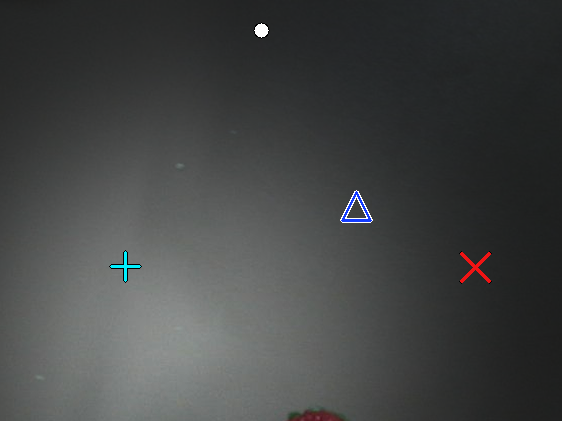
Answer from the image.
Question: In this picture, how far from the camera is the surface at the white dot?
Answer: roughly 20.9 centimetres

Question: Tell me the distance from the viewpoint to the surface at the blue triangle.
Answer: roughly 20.3 centimetres

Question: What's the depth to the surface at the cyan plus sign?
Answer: roughly 21.1 centimetres

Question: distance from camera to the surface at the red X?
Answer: roughly 19.8 centimetres

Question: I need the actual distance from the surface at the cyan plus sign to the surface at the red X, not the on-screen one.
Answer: roughly 15.2 centimetres

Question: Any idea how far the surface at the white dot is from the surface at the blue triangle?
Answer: roughly 8.9 centimetres

